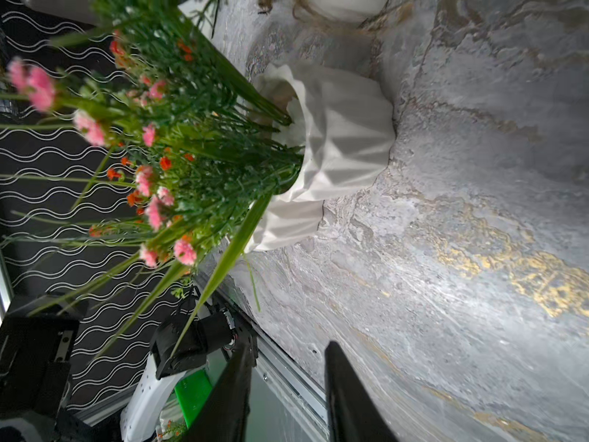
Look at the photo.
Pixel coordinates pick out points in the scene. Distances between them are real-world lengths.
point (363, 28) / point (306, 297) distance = 255 mm.
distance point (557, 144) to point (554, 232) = 40 mm.
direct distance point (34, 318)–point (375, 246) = 355 mm.
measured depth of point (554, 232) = 127 mm.
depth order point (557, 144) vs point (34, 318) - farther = Point (34, 318).
